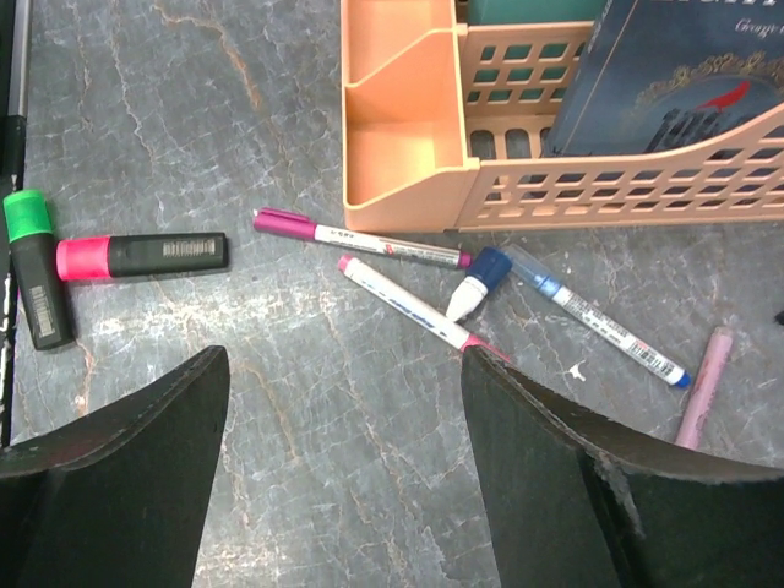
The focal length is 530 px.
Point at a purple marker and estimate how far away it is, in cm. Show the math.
Position in the image: (282, 223)
Endpoints: (254, 217), (471, 260)
Size in the image = sqrt((471 - 254)^2 + (260 - 217)^2) = 221 px
Actual size ≈ 14.1 cm
Distance from the camera = focal length * actual size / size in the image = 530 * 14.1 / 221 = 33.8 cm
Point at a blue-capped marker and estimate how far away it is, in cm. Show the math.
Position in the image: (488, 270)
Endpoints: (449, 318), (502, 253)
Size in the image = sqrt((502 - 449)^2 + (318 - 253)^2) = 84 px
Actual size ≈ 5.1 cm
Distance from the camera = focal length * actual size / size in the image = 530 * 5.1 / 84 = 32.2 cm
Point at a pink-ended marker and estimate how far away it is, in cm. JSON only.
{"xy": [718, 348], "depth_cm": 31.6}
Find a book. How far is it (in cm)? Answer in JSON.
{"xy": [693, 64], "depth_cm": 25.1}
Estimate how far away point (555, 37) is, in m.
0.289
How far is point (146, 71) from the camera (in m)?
0.384
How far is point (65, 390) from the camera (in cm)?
32.9
